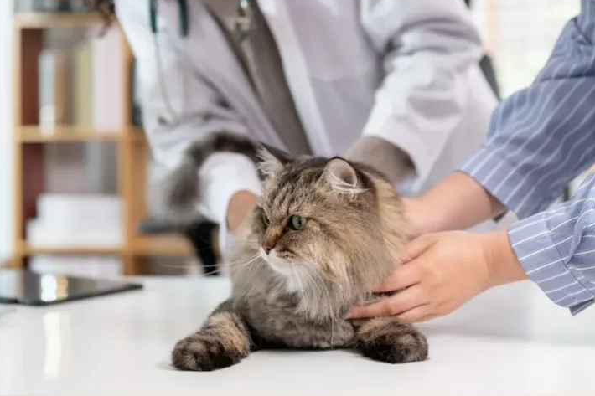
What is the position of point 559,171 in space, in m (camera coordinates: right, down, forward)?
(0.44, -0.04, 1.33)

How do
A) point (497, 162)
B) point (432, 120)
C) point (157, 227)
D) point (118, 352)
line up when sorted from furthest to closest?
point (157, 227)
point (432, 120)
point (497, 162)
point (118, 352)

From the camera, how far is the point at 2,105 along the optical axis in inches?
160

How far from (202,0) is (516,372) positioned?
1.13 meters

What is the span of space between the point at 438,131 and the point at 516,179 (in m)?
0.33

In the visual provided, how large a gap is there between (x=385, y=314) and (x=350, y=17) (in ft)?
2.84

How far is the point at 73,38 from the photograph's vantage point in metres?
4.13

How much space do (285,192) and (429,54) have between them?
0.70 m

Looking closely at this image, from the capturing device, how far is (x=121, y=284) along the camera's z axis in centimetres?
148

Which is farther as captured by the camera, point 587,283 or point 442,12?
point 442,12

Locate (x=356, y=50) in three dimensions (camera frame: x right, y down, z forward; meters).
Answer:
(0.13, -0.32, 1.75)

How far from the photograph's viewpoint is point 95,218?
12.8 feet

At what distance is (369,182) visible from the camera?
3.53ft

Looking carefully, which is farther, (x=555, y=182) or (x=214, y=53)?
(x=214, y=53)

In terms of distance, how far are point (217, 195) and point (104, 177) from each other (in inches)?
106

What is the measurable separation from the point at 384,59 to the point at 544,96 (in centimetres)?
53

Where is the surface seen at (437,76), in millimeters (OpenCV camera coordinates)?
(285, -246, 1617)

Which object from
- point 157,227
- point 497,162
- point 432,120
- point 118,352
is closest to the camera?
point 118,352

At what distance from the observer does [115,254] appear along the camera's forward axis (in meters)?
3.95

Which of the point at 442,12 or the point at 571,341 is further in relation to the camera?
the point at 442,12

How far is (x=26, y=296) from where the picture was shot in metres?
1.34

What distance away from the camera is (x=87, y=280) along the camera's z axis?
4.98 feet

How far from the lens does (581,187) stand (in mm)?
1022
